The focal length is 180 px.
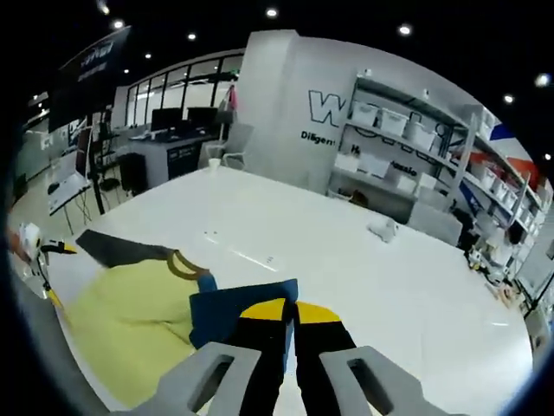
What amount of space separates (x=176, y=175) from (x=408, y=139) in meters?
2.831

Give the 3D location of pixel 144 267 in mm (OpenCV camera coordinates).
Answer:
(-373, 131, 360)

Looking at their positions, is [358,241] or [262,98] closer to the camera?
[358,241]

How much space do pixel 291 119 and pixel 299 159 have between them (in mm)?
606

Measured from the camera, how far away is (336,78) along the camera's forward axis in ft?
6.245

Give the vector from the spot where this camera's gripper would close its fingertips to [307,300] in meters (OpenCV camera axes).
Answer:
(0.038, 0.145, 0.282)

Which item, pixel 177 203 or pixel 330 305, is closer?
pixel 330 305

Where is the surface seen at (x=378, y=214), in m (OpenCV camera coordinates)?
(0.513, -0.015, 0.942)

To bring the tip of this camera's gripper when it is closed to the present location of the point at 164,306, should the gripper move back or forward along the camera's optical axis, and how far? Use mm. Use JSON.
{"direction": "forward", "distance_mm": 166}

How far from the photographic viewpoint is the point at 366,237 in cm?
70.8

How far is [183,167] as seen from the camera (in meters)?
2.109

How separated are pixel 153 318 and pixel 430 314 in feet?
2.432

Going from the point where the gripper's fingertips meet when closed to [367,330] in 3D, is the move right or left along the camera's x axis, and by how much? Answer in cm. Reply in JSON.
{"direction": "right", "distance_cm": 17.9}

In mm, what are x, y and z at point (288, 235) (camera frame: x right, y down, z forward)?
(5, 62, 624)

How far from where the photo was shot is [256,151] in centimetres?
252.5

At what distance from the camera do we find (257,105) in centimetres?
220.6

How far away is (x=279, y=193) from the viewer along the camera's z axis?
0.911 m

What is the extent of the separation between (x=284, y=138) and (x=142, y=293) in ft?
8.488

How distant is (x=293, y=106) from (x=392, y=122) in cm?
139.8

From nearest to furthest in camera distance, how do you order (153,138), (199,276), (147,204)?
(199,276) < (147,204) < (153,138)

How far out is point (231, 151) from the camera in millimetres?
2283

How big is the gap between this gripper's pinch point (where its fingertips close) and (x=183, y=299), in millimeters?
335

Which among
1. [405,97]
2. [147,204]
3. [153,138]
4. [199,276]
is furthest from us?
[153,138]

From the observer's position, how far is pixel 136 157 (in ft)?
5.951

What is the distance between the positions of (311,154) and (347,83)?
3.905ft

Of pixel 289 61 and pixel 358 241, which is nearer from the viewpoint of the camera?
pixel 358 241

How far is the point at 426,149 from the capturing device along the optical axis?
142.7 centimetres
